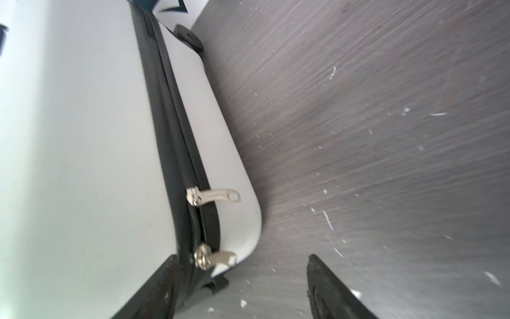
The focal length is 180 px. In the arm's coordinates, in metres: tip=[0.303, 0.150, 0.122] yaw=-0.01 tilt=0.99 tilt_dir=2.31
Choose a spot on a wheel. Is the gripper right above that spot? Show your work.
Wheel: pixel (195, 43)
Spot straight below the gripper: (243, 262)
Error right in the image ≈ -0.203 m
Error up in the image ≈ 0.302 m
Image right, in the arm's axes = (cos(yaw), sin(yaw)) = (cos(-0.01), sin(-0.01)) = (1.000, -0.010)
Image up, in the arm's axes = (-sin(yaw), cos(yaw)) = (0.010, 1.000)
Move = error right * image right + error up * image up = -0.203 * (1.000, -0.010) + 0.302 * (0.010, 1.000) = (-0.200, 0.304) m
Target = tip + move = (0.303, 0.150) + (-0.200, 0.304) = (0.103, 0.454) m
Distance to move = sqrt((-0.200)^2 + 0.304^2) = 0.364 m
Lined up (within 0.02 m)? 0.364 >= 0.02, so no
